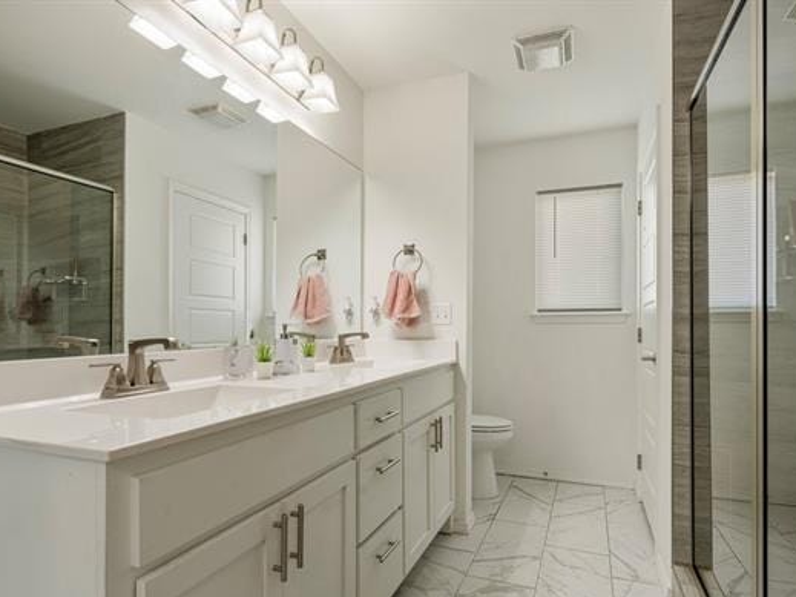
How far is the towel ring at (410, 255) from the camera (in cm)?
241.7
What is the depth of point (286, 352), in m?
1.77
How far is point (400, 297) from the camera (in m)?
2.34
